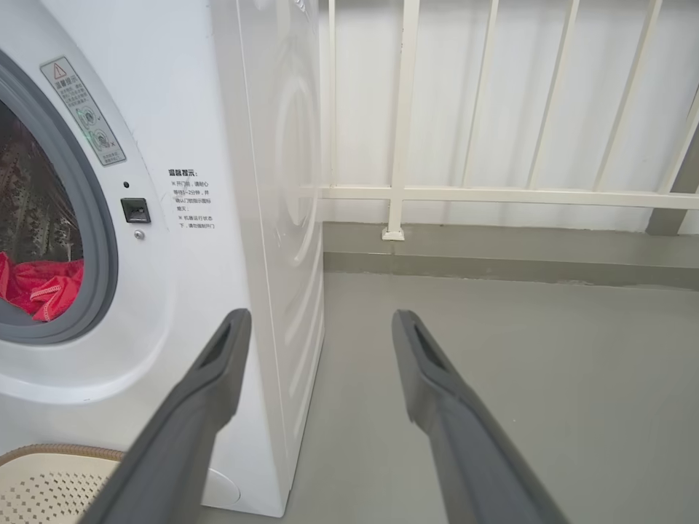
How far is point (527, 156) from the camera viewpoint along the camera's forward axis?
125.1 cm

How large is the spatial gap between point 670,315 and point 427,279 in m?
0.641

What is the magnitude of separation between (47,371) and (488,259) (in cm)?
112.6

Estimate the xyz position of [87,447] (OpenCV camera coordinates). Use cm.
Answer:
(-36.0, 25.5, 43.2)

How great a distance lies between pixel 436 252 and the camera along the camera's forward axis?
120.8 centimetres

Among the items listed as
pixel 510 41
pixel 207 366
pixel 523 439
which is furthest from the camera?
pixel 510 41

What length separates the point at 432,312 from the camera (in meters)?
1.017

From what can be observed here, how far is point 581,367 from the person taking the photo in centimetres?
83.0

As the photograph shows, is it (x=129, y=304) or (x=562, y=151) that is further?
(x=562, y=151)

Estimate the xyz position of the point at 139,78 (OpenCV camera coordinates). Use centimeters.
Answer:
(-14.2, -12.5, 23.5)

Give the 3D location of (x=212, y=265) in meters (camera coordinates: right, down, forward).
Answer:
(-0.117, 0.002, 0.295)

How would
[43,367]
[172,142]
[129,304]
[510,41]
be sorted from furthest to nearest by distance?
[510,41] > [43,367] > [129,304] > [172,142]

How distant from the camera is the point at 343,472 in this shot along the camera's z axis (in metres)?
0.576

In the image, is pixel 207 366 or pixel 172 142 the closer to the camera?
pixel 207 366

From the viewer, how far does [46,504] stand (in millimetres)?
447

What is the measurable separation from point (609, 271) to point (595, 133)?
428 mm

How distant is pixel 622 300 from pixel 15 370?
4.561ft

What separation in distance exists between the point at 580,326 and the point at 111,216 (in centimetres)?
106.9

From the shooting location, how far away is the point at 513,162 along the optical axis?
126.2 centimetres

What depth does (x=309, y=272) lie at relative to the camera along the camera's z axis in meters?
0.620

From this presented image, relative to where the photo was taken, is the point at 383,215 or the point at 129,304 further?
the point at 383,215

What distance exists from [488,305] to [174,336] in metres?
0.920

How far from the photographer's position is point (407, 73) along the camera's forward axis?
3.599 ft
